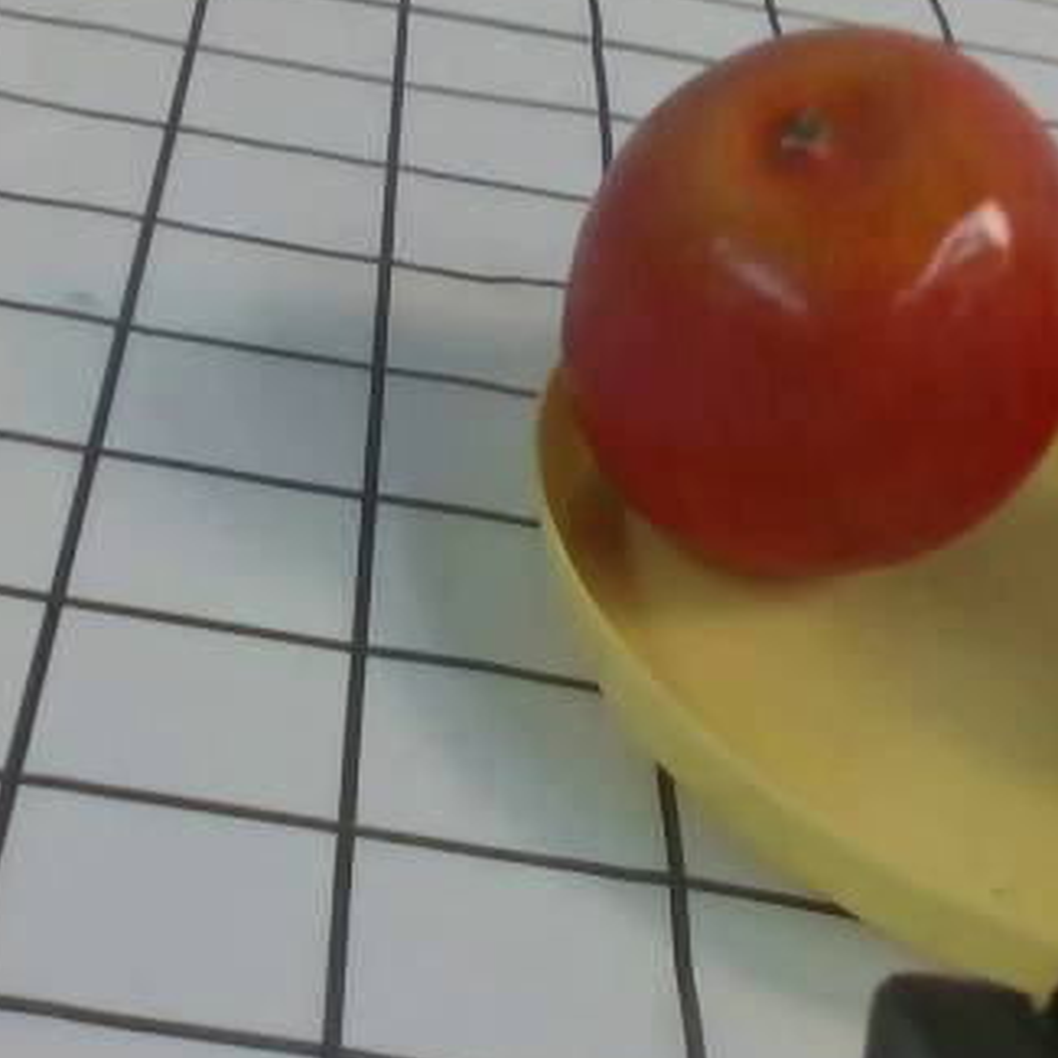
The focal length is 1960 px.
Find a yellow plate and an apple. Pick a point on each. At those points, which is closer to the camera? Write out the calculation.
Yellow plate: pixel (939, 753), depth ~ 30.8 cm
Apple: pixel (831, 255), depth ~ 27.9 cm
Comparison: 27.9 < 30.8
Answer: apple
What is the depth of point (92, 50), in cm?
44.6
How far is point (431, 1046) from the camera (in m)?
0.26
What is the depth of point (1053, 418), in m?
0.30
